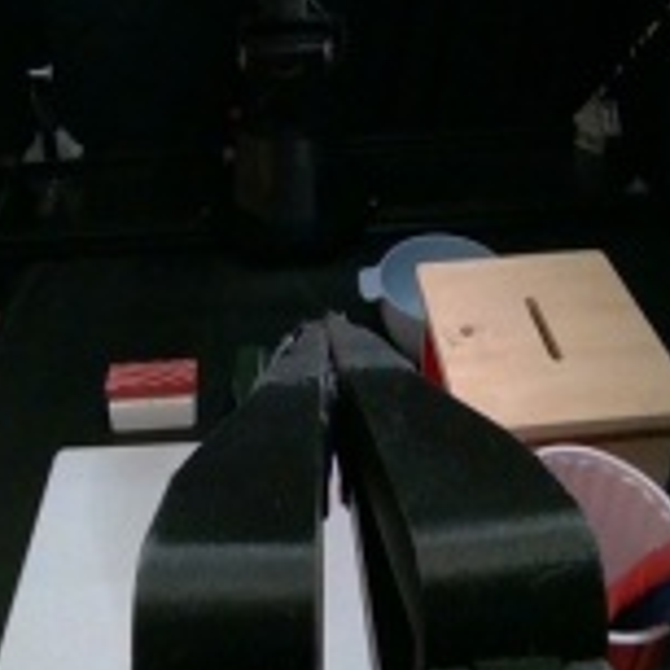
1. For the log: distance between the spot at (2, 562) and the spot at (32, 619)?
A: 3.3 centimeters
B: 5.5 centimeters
B: 5.5 centimeters
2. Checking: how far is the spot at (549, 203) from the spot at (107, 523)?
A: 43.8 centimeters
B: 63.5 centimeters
B: 63.5 centimeters
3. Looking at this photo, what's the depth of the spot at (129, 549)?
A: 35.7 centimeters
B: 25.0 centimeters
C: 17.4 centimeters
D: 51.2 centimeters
D: 51.2 centimeters
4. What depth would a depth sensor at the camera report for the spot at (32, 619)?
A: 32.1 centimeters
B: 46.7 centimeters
B: 46.7 centimeters
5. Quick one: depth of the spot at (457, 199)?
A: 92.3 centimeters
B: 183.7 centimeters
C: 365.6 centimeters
A: 92.3 centimeters
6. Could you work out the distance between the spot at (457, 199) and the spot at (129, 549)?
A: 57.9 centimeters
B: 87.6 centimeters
A: 57.9 centimeters
